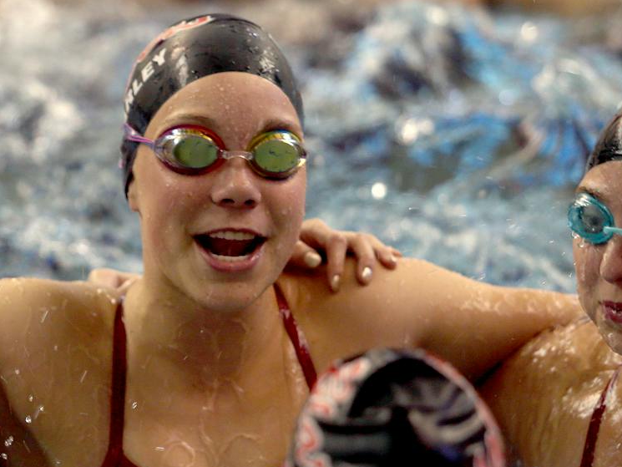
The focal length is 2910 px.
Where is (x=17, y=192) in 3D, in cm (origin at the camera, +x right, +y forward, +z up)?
(-111, 1105, 16)

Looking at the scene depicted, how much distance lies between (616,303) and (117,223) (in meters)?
5.33

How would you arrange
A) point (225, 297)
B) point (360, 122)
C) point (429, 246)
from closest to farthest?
point (225, 297) → point (429, 246) → point (360, 122)

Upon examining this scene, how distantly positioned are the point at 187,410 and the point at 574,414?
818 mm

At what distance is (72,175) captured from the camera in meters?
11.3

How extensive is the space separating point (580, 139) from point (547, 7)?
11.0 feet

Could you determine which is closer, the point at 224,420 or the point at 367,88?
the point at 224,420

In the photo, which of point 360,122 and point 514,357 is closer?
point 514,357

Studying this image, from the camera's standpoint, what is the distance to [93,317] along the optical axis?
20.7 ft

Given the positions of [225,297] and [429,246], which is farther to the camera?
[429,246]

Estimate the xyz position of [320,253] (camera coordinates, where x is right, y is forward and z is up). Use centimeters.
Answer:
(2, 658, -5)

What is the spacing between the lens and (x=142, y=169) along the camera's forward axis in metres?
6.04

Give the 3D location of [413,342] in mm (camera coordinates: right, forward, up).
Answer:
(223, 6340, -238)

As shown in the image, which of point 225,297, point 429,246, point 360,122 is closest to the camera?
point 225,297

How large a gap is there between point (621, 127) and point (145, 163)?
1026 millimetres

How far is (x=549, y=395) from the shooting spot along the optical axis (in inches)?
243

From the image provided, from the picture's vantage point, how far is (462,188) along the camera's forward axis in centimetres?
1112

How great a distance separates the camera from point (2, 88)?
12.7 meters

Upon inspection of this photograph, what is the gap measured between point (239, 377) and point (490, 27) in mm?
8093

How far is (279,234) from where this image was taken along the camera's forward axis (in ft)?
19.2

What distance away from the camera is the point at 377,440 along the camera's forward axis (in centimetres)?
384

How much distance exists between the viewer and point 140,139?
6.04 metres

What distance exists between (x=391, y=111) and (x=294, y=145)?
6.39 m
